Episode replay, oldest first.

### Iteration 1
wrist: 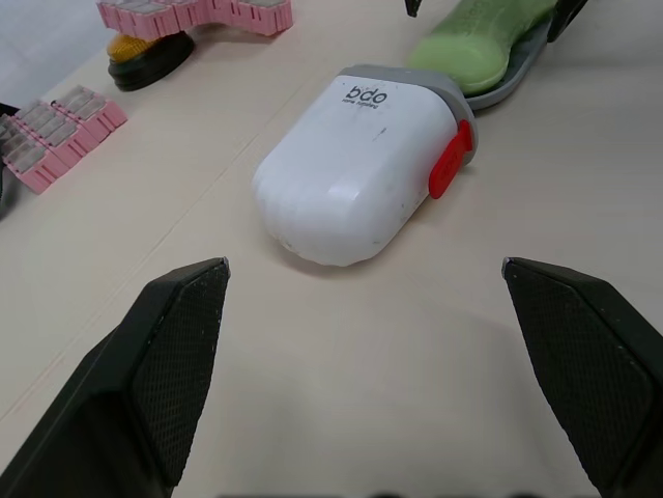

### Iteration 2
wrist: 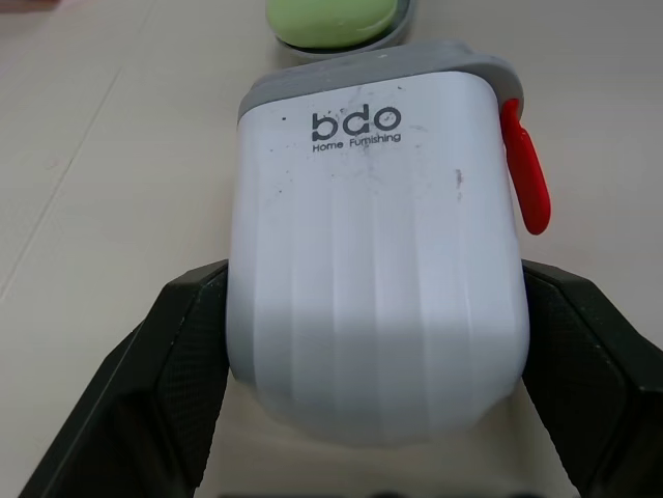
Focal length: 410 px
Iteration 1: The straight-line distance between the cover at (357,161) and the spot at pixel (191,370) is 10cm.
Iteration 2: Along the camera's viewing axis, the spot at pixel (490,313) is 7cm out.
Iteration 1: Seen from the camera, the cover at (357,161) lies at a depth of 15cm.
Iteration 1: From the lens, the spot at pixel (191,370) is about 7cm away.
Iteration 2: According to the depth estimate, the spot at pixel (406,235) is 7cm from the camera.
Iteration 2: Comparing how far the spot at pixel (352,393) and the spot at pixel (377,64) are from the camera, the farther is the spot at pixel (377,64).
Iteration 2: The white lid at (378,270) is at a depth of 7cm.
